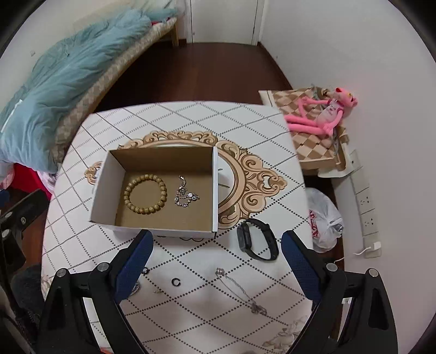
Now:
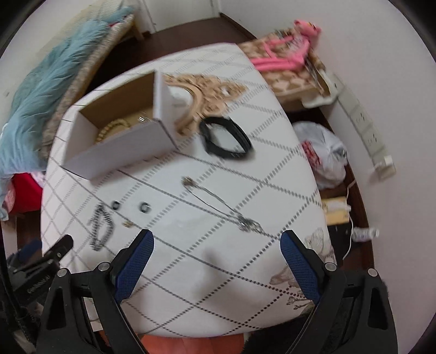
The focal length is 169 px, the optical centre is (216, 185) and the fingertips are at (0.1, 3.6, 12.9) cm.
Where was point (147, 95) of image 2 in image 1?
[192, 164]
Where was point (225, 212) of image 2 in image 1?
[244, 299]
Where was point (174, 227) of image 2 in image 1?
[200, 302]
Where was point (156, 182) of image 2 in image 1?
[189, 263]
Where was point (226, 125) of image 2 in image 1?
[263, 229]
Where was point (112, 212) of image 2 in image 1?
[141, 275]
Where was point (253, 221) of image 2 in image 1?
[262, 308]
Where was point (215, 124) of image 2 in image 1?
[253, 223]
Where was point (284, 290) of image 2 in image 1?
[270, 350]
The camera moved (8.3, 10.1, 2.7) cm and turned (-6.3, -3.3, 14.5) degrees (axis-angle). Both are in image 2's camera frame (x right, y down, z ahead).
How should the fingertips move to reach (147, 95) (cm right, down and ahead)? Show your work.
In image 1: (192, 164)
Lens distortion: too large to triangulate
Depth ≈ 24.6 cm
Right of the camera ≈ -12.0 cm
Down from the camera ≈ -15.6 cm
Offset = (right, down, depth) − fingertips = (-12.0, -15.6, 24.6) − (0.1, 3.6, 12.9) = (-12.1, -19.2, 11.7) cm
Is that point where the fingertips would close? no
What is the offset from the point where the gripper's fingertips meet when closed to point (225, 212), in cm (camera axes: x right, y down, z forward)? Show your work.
In image 1: (244, 299)
Lens distortion: too large to triangulate
Depth ≈ 19.8 cm
Right of the camera = (x − centre x) × depth / focal length = (225 − 216) × 19.8 / 169 = 1.1 cm
Down from the camera = (y − centre y) × depth / focal length = (212 − 185) × 19.8 / 169 = 3.2 cm
Offset = (right, down, depth) − fingertips = (1.1, 3.2, 19.8) − (0.1, 3.6, 12.9) = (1.0, -0.4, 6.9) cm
Is that point where the fingertips would close? no
